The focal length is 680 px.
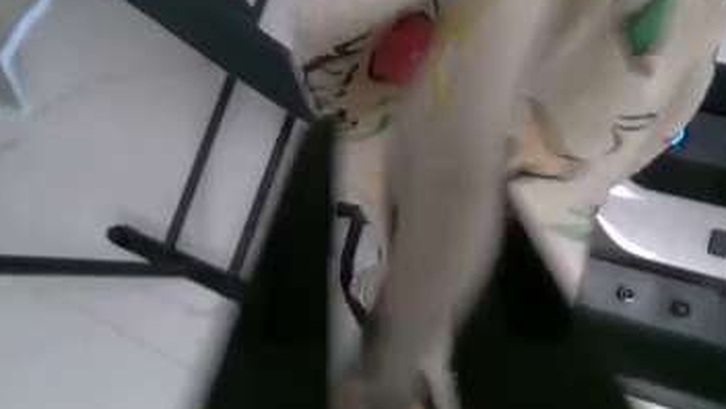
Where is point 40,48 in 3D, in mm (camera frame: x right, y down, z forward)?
(-683, -328, 1348)

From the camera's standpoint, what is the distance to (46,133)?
1.32 m

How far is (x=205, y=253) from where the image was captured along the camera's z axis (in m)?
1.17

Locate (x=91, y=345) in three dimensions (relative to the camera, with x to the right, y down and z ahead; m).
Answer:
(-0.501, 0.261, 1.225)

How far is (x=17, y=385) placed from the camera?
1.26 metres

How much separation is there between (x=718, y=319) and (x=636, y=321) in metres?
0.04

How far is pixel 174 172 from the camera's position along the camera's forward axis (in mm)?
1216

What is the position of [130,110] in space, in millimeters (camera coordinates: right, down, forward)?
(-452, -182, 1265)

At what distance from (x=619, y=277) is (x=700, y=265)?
3.7 centimetres

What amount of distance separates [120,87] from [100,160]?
5.82 inches

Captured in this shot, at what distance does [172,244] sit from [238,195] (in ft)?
0.50

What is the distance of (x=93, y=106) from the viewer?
1292mm

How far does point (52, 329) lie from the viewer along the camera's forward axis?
1.25m

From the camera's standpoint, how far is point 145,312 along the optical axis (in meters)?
1.20

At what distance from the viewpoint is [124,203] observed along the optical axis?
1242mm

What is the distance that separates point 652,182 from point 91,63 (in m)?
1.22

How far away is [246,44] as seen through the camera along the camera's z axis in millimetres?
713
